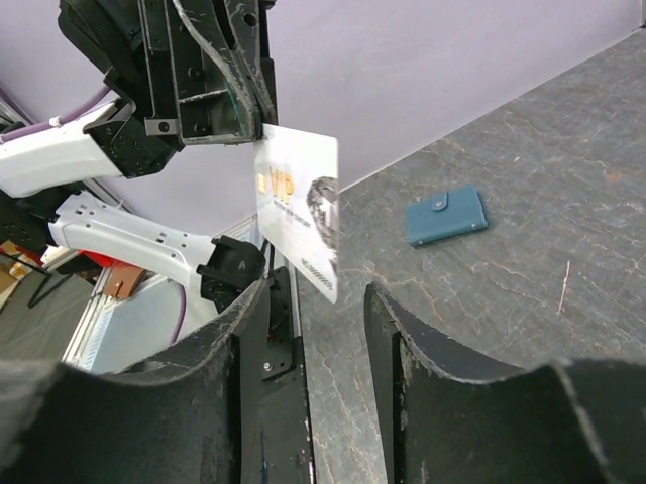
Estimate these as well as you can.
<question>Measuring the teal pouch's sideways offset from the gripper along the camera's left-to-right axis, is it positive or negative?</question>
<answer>Positive</answer>
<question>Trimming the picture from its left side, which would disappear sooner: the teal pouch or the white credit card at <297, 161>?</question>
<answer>The white credit card</answer>
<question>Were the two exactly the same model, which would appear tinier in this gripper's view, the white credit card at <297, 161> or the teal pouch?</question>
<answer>The teal pouch</answer>
